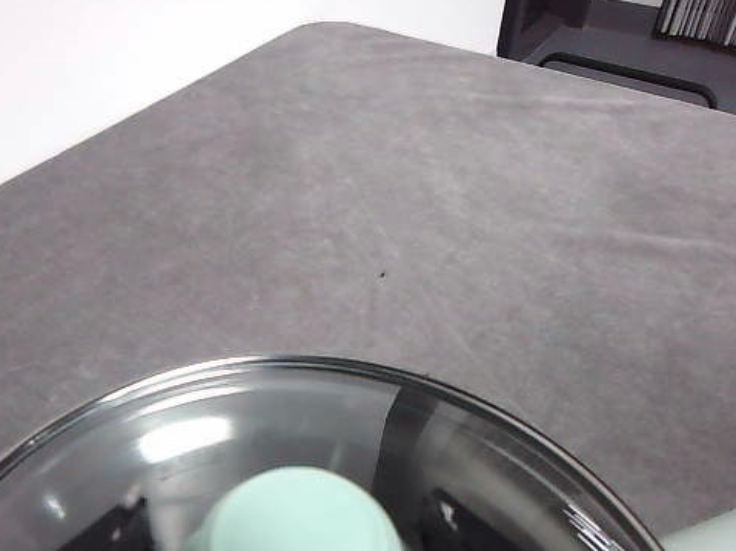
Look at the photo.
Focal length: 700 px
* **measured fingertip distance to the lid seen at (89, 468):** 6.6 cm
